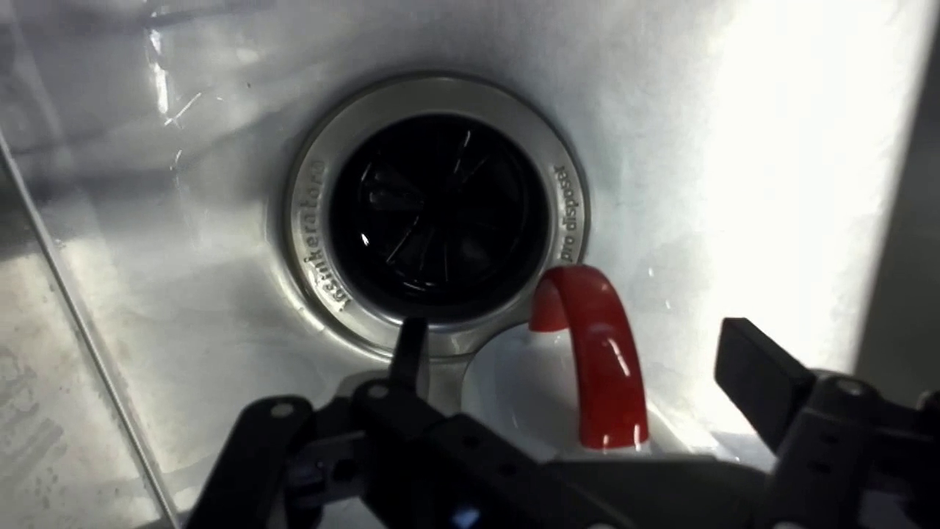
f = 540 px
**Question:** I'm wondering whether the round drain near (438, 206) is less wide than 6 cm.
**Answer:** no

**Question:** So which is further, the red handle or the round drain near (438, 206)?
**Answer:** the round drain

